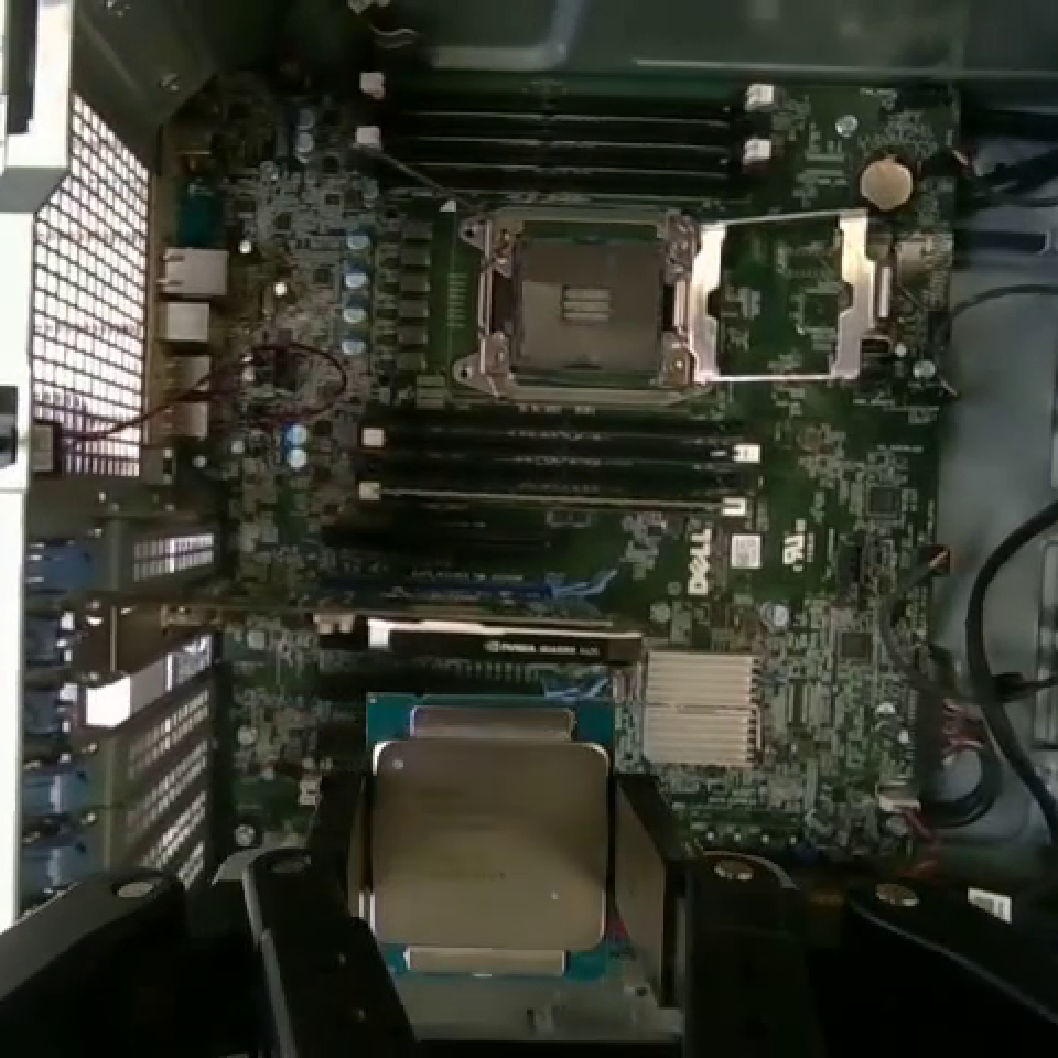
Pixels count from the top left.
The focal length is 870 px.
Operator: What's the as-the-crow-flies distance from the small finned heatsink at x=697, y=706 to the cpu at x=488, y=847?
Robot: About 21.3cm apart.
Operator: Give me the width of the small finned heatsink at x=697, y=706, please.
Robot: The small finned heatsink at x=697, y=706: about 4.5cm.
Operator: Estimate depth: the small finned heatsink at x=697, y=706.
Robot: That's 34.6cm.
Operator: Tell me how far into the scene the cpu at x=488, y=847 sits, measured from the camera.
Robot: The depth is 15.7cm.
